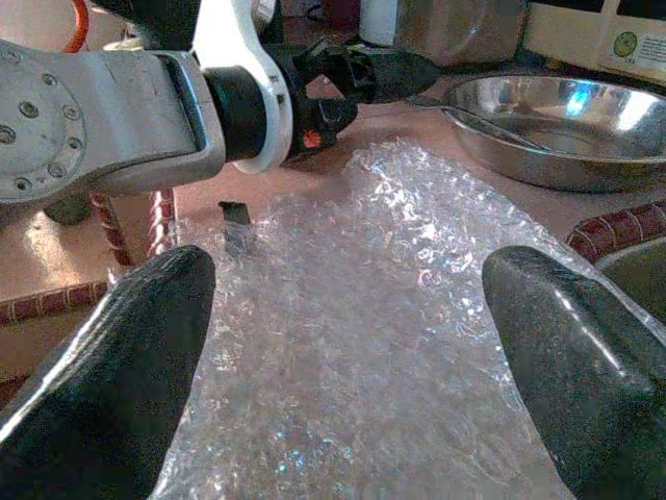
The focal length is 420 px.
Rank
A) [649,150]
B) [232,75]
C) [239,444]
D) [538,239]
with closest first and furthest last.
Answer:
[239,444], [538,239], [232,75], [649,150]

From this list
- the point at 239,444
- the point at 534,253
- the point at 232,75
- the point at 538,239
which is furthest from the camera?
the point at 232,75

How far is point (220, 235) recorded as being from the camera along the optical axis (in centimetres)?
20.5

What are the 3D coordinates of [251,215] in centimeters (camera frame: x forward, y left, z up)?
(24.3, 4.5, 1.6)

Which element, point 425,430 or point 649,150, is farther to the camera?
point 649,150

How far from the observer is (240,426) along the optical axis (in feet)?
0.374

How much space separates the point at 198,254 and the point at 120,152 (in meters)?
0.103

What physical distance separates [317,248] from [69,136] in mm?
103

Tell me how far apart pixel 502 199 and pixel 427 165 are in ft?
0.116

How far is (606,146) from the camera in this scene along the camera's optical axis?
11.77 inches

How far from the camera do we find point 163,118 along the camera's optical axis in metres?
0.185

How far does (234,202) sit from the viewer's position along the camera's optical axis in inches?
9.60

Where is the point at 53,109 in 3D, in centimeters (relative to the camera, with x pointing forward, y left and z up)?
(15.1, 10.0, 4.9)

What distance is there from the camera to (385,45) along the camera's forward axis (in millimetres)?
547

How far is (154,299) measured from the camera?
71 millimetres

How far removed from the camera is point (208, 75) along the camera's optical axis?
0.670 feet

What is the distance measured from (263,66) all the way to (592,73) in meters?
0.350

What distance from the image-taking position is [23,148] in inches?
5.65

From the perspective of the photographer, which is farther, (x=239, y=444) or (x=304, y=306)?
(x=304, y=306)

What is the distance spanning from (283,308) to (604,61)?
0.393 m

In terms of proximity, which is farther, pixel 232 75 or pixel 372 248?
pixel 232 75

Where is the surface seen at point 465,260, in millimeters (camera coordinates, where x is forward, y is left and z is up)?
(148, -49, -6)

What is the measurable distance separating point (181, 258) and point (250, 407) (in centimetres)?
5.4
